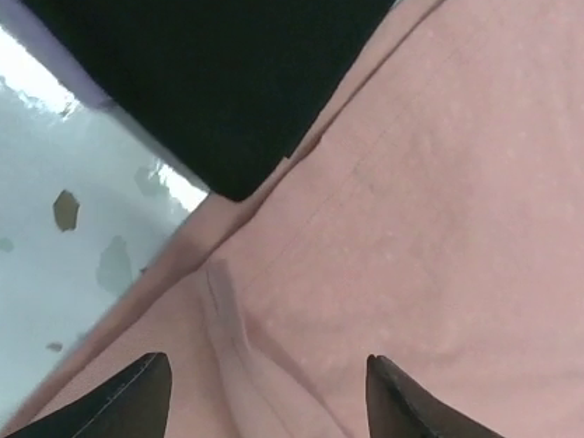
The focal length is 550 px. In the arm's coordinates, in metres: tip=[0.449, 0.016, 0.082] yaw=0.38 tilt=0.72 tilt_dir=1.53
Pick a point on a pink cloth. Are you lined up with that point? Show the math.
Pink cloth: at (500, 224)
Where the gripper would land, going straight down: (212, 305)
Offset right in the image: about 0.137 m
Offset up in the image: about 0.027 m
Image right, in the arm's axes = (cos(yaw), sin(yaw)) = (cos(0.38), sin(0.38)) = (0.929, 0.371)
Image up, in the arm's axes = (-sin(yaw), cos(yaw)) = (-0.371, 0.929)
Move = offset right * image right + offset up * image up = 0.137 * (0.929, 0.371) + 0.027 * (-0.371, 0.929) = (0.117, 0.076) m
Target = tip + move = (0.449, 0.016) + (0.117, 0.076) = (0.566, 0.092) m
Distance to move = sqrt(0.117^2 + 0.076^2) = 0.140 m
Lined up (within 0.02 m)? 0.140 >= 0.02, so no
